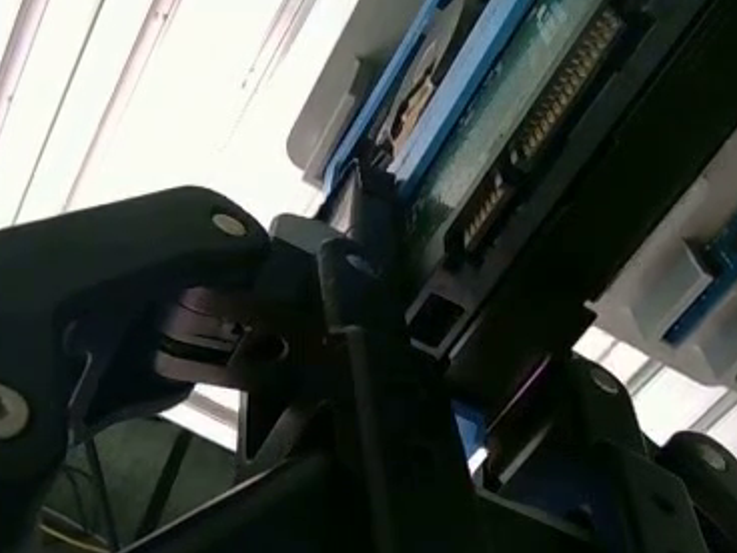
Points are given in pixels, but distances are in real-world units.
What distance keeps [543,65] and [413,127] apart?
6.0cm

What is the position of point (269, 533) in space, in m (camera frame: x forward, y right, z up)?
(0.074, -0.009, -0.024)

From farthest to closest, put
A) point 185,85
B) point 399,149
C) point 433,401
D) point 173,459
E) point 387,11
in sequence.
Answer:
1. point 173,459
2. point 185,85
3. point 387,11
4. point 399,149
5. point 433,401

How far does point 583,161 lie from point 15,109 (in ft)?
0.858

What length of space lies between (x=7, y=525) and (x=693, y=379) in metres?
0.310

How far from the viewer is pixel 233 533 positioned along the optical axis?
72 mm

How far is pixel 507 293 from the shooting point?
114 mm

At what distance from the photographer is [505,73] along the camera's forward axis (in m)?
0.137

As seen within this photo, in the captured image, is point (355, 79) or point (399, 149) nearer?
point (399, 149)

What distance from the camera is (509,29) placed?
140mm

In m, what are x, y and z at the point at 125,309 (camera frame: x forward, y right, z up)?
(0.094, -0.029, -0.004)

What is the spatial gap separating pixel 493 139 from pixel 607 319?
8.29 inches

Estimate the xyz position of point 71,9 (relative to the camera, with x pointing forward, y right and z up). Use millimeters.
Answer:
(284, -105, 94)

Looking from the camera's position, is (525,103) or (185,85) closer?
(525,103)

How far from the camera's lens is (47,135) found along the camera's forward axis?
308mm

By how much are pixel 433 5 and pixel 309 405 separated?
0.484 feet

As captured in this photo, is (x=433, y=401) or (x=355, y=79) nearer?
(x=433, y=401)

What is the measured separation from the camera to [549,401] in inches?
4.79

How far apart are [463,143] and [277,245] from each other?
0.041 meters

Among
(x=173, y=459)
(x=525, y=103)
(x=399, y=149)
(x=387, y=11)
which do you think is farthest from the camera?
(x=173, y=459)

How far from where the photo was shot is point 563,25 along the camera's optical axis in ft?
0.379

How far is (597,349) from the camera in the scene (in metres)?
0.334

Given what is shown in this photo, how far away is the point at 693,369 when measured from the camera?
32.4 cm
